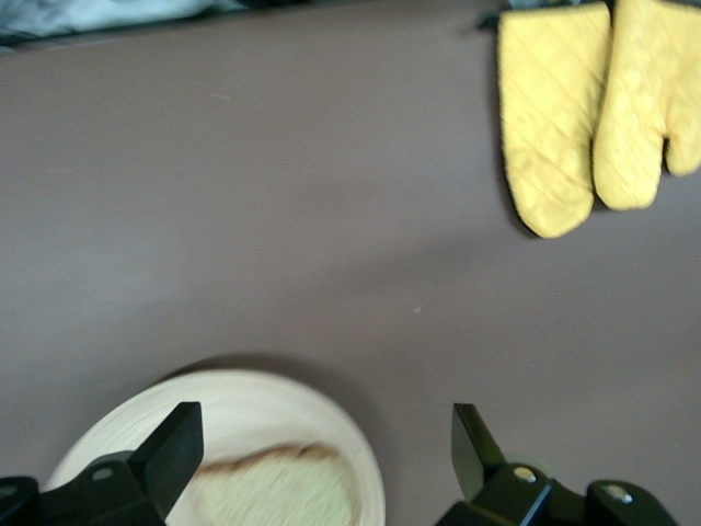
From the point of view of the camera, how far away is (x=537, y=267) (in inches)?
18.35

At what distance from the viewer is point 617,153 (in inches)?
17.06

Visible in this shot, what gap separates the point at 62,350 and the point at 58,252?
89mm

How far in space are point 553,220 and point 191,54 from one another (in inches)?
15.35

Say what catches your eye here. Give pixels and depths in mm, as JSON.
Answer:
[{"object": "plate", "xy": [252, 407], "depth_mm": 388}, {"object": "toast", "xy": [278, 493], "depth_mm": 390}]

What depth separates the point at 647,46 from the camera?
0.432 metres

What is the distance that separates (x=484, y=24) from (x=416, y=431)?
0.429 metres

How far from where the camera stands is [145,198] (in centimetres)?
38.4

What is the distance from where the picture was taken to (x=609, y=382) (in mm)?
497

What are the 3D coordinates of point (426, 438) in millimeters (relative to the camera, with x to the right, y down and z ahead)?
(79, 185, 458)

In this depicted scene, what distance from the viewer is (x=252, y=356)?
416 mm

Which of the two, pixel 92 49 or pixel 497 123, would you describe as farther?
pixel 497 123

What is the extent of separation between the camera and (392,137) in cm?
42.3

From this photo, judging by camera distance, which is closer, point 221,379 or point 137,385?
point 221,379

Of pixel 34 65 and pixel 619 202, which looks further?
pixel 619 202

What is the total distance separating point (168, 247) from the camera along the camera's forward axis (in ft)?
1.284

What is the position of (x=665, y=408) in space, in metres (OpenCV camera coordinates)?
(0.382, 0.172, 0.516)

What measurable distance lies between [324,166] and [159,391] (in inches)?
9.91
